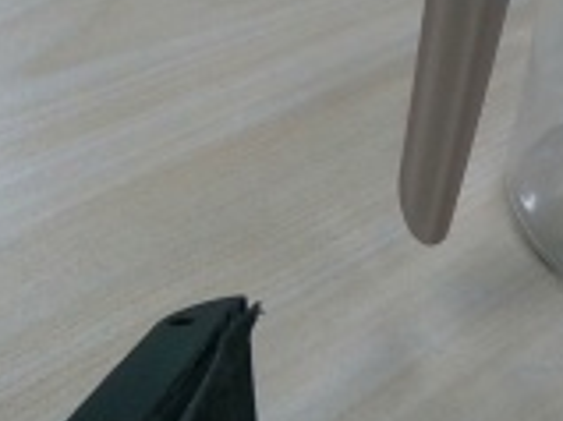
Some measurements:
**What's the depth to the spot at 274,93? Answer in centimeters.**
From where the picture was taken, the spot at 274,93 is about 21.6 centimeters away.

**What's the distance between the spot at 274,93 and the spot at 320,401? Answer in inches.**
From the spot at 274,93 to the spot at 320,401 it is 3.8 inches.

